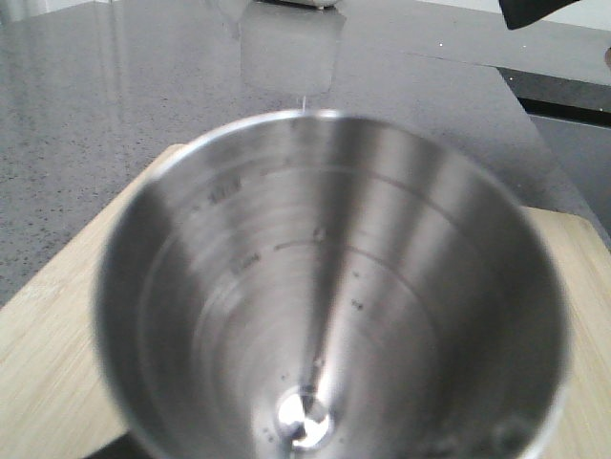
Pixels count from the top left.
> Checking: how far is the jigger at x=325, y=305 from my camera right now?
114 millimeters
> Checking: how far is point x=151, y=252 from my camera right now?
80 millimeters
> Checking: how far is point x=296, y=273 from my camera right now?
109 millimeters
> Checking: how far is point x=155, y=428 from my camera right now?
65 millimeters
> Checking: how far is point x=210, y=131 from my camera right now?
386 millimeters
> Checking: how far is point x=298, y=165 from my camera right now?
92 millimeters
